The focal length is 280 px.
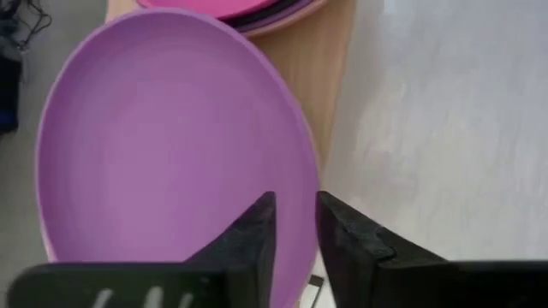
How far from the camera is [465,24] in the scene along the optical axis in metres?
0.26

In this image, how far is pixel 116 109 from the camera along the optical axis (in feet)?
0.59

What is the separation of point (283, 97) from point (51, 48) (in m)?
2.07

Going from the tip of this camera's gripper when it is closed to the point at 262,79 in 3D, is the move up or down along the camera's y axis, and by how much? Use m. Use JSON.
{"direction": "up", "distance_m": 0.056}

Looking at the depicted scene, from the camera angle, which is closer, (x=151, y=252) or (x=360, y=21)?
(x=151, y=252)

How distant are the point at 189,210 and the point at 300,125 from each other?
9.3cm

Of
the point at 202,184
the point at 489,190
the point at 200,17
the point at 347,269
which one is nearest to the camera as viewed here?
the point at 347,269

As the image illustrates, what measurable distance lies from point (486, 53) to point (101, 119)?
32.6cm

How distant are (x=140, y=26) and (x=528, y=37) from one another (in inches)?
12.31

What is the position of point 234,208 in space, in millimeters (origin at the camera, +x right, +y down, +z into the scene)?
(-23, 29, 155)

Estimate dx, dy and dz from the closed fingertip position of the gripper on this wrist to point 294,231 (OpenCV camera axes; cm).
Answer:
(-0.2, 1.5, 1.7)

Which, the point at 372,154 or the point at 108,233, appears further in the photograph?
the point at 372,154

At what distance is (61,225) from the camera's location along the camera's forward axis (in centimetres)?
18.4

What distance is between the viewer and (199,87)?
15.9 cm

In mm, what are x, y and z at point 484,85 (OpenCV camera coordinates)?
(192, -65, 254)

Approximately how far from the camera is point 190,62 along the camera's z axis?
0.16 meters

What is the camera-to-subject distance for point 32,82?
5.440 feet

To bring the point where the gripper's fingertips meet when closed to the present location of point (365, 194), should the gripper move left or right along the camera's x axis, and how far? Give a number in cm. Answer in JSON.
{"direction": "right", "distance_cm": 8.3}

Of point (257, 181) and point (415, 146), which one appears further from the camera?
point (415, 146)

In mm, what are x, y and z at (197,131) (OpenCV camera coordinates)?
(-47, -15, 167)

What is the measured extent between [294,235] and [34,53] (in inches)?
87.02

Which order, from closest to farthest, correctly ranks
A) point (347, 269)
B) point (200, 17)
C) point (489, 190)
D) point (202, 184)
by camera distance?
point (347, 269)
point (200, 17)
point (202, 184)
point (489, 190)

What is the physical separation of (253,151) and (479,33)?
25.3 centimetres

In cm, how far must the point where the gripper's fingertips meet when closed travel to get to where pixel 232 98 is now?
7.2

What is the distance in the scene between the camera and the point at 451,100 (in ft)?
0.86

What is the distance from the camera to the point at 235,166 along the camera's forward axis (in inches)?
6.12

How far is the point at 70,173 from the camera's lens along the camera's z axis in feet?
0.62
